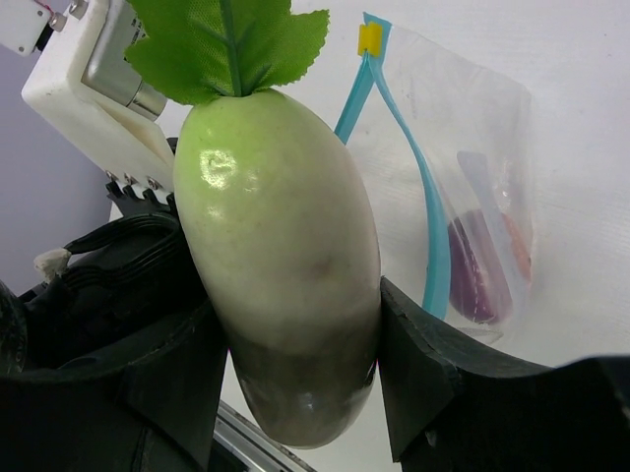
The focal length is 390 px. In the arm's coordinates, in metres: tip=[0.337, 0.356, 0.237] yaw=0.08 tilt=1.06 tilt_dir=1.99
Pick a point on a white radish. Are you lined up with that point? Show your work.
White radish: pixel (276, 246)
Spot straight below the gripper: (442, 279)
Gap right in the picture ≈ 0.026 m (measured in the arm's xy plane; from this camera angle, the point appears left of the landing spot)
Gap up in the picture ≈ 0.013 m
Picture right, in the arm's axes = (cos(yaw), sin(yaw)) = (cos(0.08), sin(0.08)) = (0.997, 0.080)
Picture up, in the arm's axes = (-sin(yaw), cos(yaw)) = (-0.080, 0.997)
Move = gap right × picture right + gap up × picture up = 0.026 × (0.997, 0.080) + 0.013 × (-0.080, 0.997) = (0.025, 0.015) m
Target = tip + move = (0.337, 0.356) + (0.025, 0.015) = (0.362, 0.371) m
Distance to move = √(0.025² + 0.015²) = 0.029 m
Lined up (within 0.02 m)? 0.029 ≥ 0.02, so no
